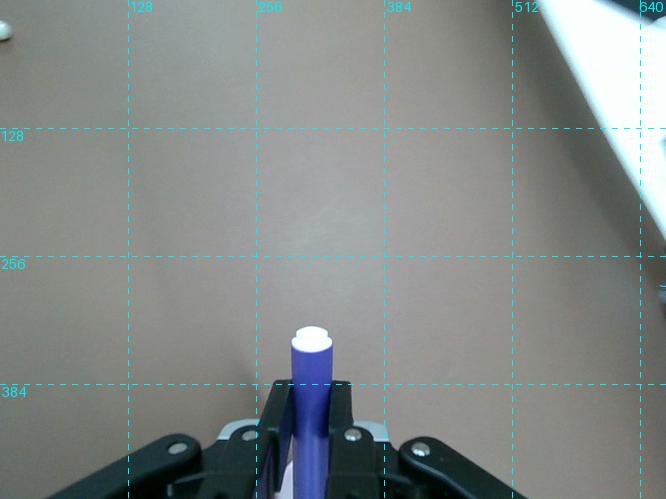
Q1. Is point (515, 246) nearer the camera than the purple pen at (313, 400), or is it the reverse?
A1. purple pen at (313, 400)

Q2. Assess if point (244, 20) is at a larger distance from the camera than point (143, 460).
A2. yes

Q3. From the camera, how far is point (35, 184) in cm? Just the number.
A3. 37.7

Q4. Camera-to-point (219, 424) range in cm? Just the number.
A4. 36.4

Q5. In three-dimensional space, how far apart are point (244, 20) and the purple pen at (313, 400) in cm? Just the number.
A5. 42.3

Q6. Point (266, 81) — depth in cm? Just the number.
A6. 42.2

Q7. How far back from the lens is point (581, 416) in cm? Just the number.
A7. 40.6

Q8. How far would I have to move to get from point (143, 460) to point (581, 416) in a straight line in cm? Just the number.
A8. 43.9

